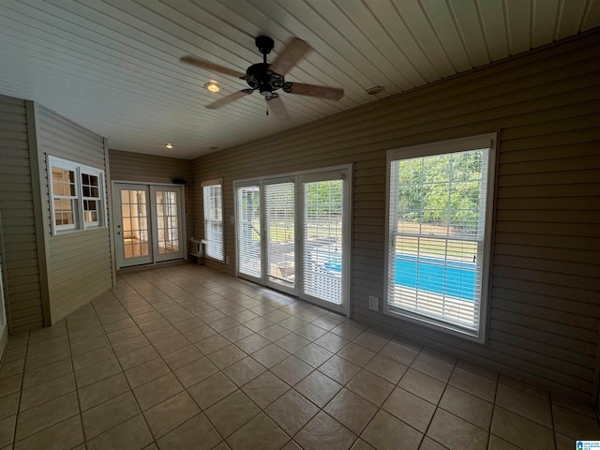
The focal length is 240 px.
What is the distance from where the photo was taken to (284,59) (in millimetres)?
1568

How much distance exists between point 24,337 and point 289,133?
14.0ft

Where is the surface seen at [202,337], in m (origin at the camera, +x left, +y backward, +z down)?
(1.13, -2.79, 1.31)

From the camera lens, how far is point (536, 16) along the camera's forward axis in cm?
159

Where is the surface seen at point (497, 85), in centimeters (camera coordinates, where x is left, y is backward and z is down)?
(-173, -211, -122)

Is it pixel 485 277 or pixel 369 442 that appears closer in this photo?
pixel 369 442

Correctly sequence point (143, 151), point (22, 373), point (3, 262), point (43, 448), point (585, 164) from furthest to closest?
point (143, 151) → point (3, 262) → point (22, 373) → point (585, 164) → point (43, 448)

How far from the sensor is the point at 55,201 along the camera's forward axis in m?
3.30

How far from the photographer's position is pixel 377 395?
1954mm

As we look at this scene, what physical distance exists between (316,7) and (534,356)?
3.16 metres

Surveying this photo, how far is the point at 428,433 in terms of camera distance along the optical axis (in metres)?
1.62

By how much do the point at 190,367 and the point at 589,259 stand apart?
3419 millimetres

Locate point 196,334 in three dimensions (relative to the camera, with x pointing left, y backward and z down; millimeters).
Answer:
(1237, -2869, 1304)

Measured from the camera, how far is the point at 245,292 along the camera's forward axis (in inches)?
170

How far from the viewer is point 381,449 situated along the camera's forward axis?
1.51m

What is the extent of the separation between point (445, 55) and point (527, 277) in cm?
200

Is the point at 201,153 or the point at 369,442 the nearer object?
the point at 369,442

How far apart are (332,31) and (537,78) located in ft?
5.61

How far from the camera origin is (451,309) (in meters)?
2.44

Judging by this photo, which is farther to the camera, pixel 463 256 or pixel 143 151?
pixel 143 151

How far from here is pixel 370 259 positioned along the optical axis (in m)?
3.01

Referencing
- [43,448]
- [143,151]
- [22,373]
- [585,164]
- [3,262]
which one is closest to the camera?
[43,448]

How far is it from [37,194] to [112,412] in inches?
110
